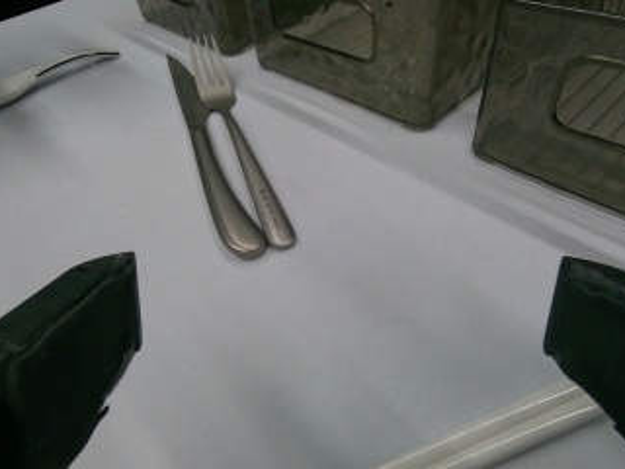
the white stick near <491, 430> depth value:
5.1 in
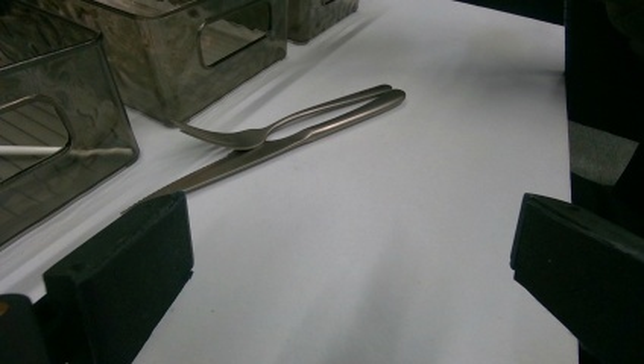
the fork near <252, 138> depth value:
9.1 in
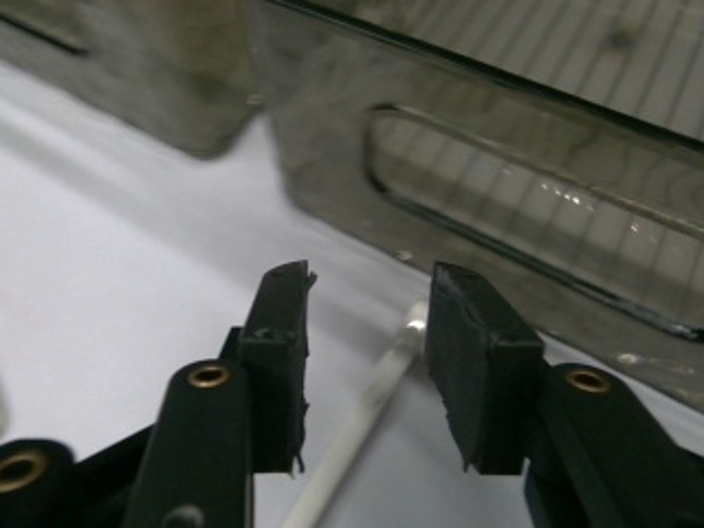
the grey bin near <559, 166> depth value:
3.4 in
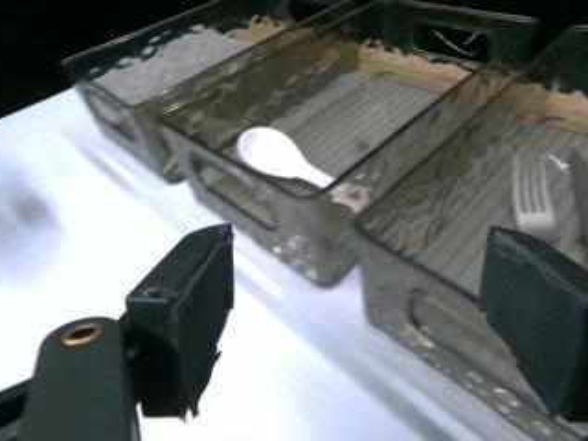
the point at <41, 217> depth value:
13.8 in
